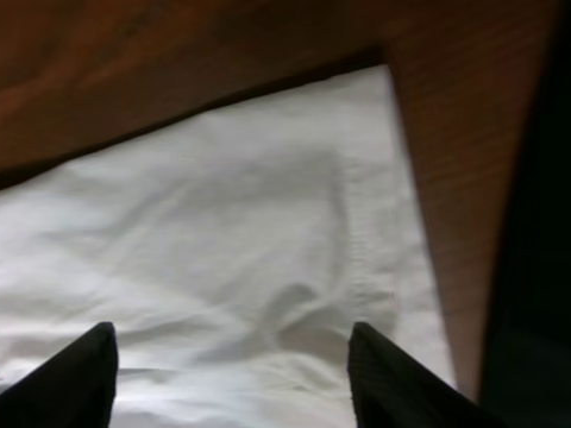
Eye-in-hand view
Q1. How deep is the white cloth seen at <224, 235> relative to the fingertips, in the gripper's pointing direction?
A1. That'd be 95 millimetres.

